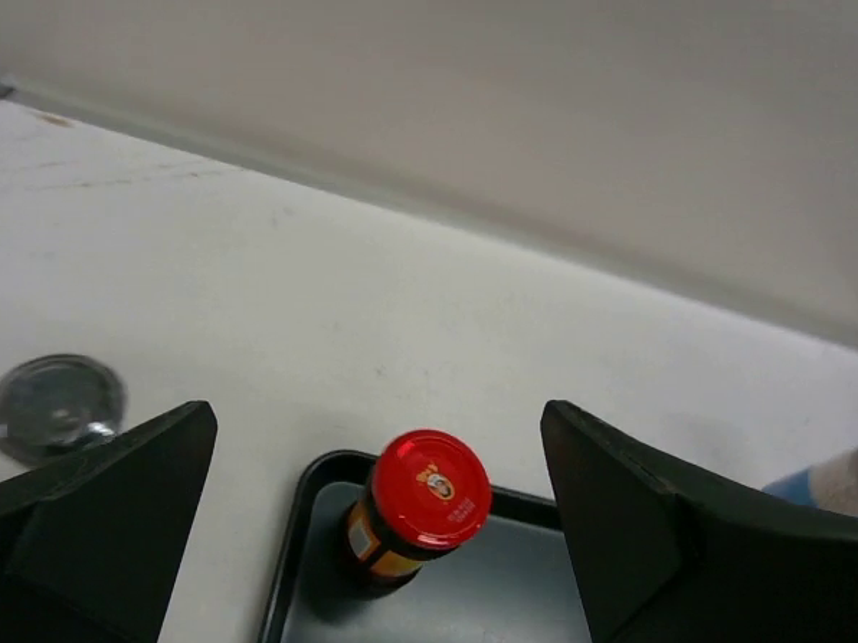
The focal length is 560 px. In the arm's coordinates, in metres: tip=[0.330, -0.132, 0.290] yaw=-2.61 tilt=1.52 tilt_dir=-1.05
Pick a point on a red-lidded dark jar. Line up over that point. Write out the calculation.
Red-lidded dark jar: at (422, 505)
Going straight down, the gripper lands at: (262, 611)
Error right in the image: about 0.066 m
Error up in the image: about 0.035 m
Image right, in the arm's axes = (cos(yaw), sin(yaw)) = (cos(-2.61), sin(-2.61)) = (-0.862, -0.507)
Image up, in the arm's axes = (-sin(yaw), cos(yaw)) = (0.507, -0.862)
Move = error right * image right + error up * image up = 0.066 * (-0.862, -0.507) + 0.035 * (0.507, -0.862) = (-0.039, -0.064) m
Goal = tip + move = (0.330, -0.132) + (-0.039, -0.064) = (0.291, -0.196) m
Distance to move = sqrt((-0.039)^2 + (-0.064)^2) = 0.075 m
Already lined up (within 0.02 m)? 0.075 >= 0.02, so no
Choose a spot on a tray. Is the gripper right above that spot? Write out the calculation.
Tray: at (488, 616)
Going straight down, the gripper lands at: (262, 611)
Error right in the image: about 0.164 m
Error up in the image: about 0.010 m
Image right, in the arm's axes = (cos(yaw), sin(yaw)) = (cos(-2.61), sin(-2.61)) = (-0.862, -0.507)
Image up, in the arm's axes = (-sin(yaw), cos(yaw)) = (0.507, -0.862)
Move = error right * image right + error up * image up = 0.164 * (-0.862, -0.507) + 0.010 * (0.507, -0.862) = (-0.136, -0.092) m
Goal = tip + move = (0.330, -0.132) + (-0.136, -0.092) = (0.194, -0.224) m
Distance to move = sqrt((-0.136)^2 + (-0.092)^2) = 0.164 m
Lined up (within 0.02 m)? 0.164 >= 0.02, so no
